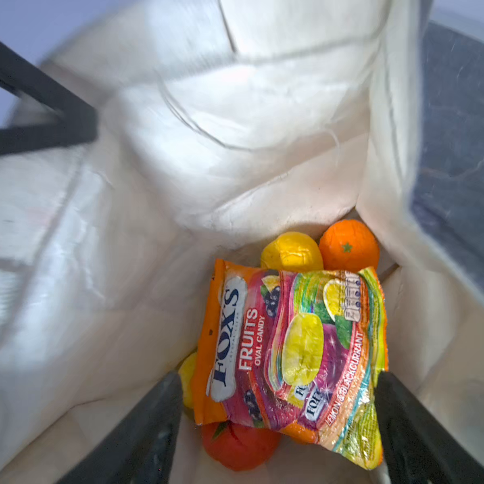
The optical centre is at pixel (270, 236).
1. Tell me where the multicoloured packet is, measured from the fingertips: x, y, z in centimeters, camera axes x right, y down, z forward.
1.3, 3.9, 11.2
